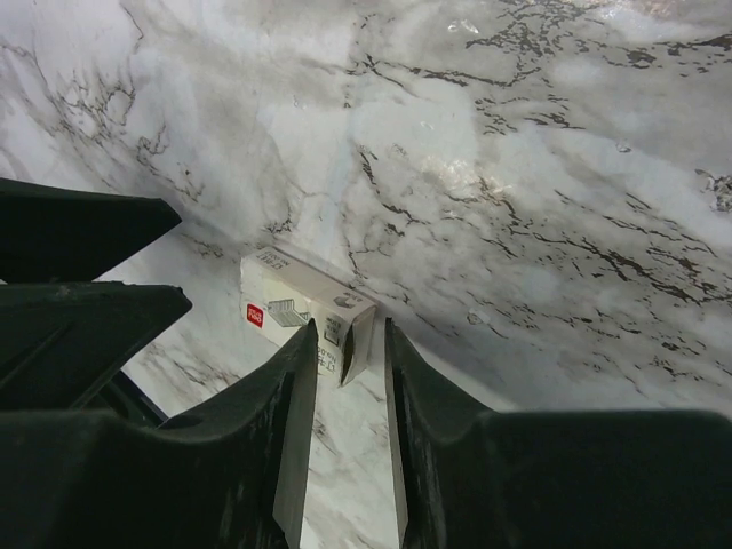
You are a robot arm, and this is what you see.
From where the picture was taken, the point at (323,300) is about 16 centimetres away.
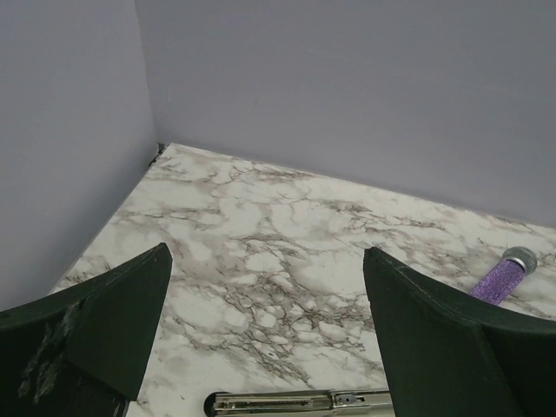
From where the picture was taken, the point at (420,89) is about 57 centimetres away.
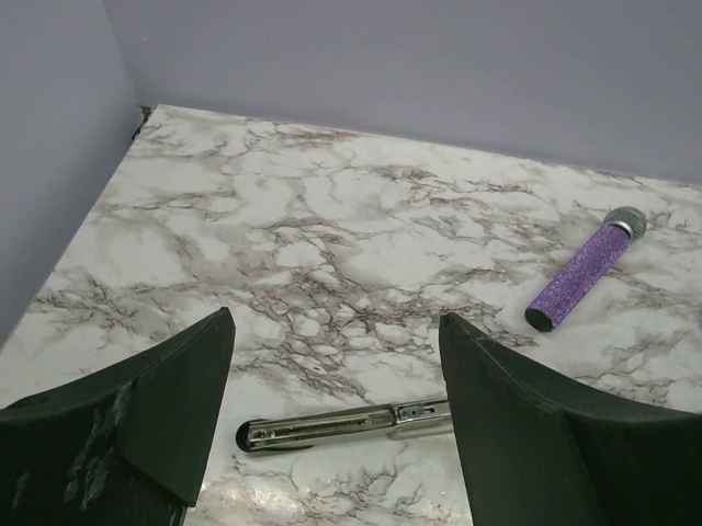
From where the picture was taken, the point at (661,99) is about 58 centimetres away.
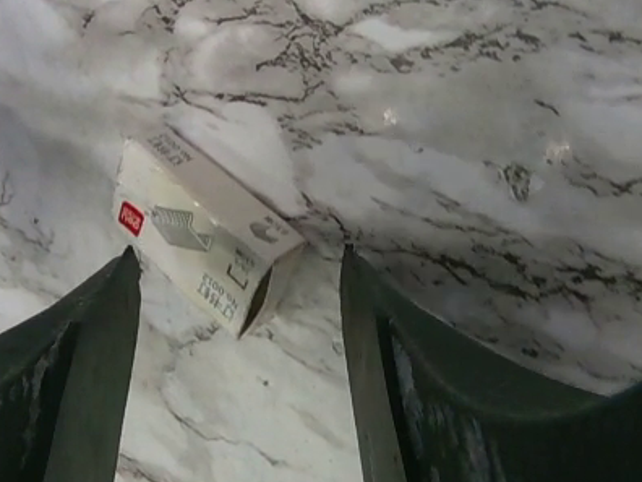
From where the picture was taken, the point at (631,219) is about 12 centimetres away.
